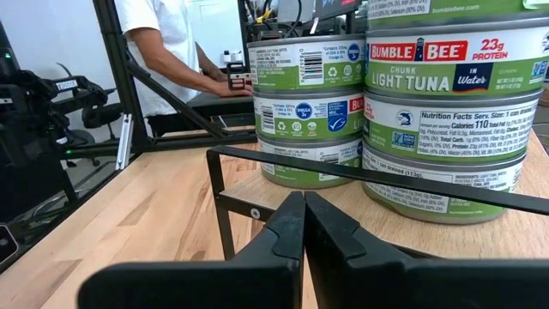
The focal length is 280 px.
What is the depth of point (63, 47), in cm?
258.3
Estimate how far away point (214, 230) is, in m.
0.403
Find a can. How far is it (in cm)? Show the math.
Position in the image: (311, 63)
Edges: (305, 37), (309, 89)
Size in pixels = √((309 − 305)² + (89 − 37)²) = 52 px
Actual size ≈ 2.9 cm
Depth = focal length × actual size ÷ size in pixels = 280 × 2.9 ÷ 52 = 15.6 cm
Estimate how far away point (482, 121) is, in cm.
12.4
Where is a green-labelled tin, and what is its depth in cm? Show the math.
Position in the image: (472, 130)
Edges: (452, 99), (452, 161)
Size in pixels = 161 − 99 = 62 px
Actual size ≈ 2.9 cm
Depth = focal length × actual size ÷ size in pixels = 280 × 2.9 ÷ 62 = 13.1 cm
